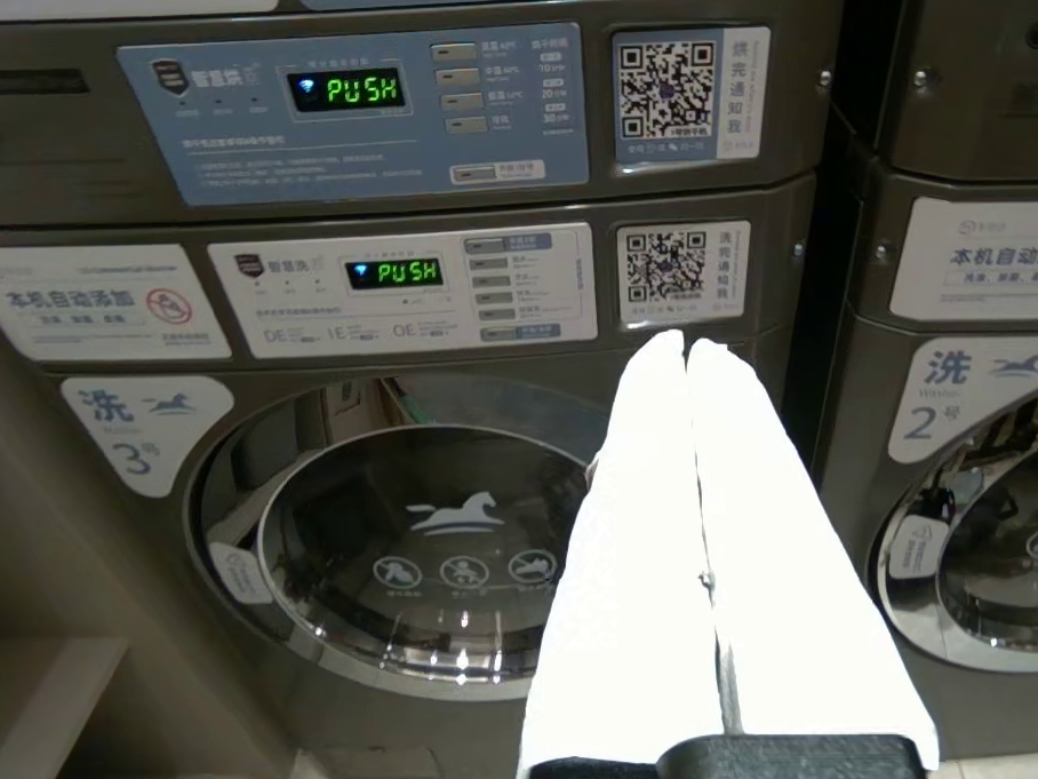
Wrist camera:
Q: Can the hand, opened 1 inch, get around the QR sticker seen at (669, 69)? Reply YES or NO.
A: NO
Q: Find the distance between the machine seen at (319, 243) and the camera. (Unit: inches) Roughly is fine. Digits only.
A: 22
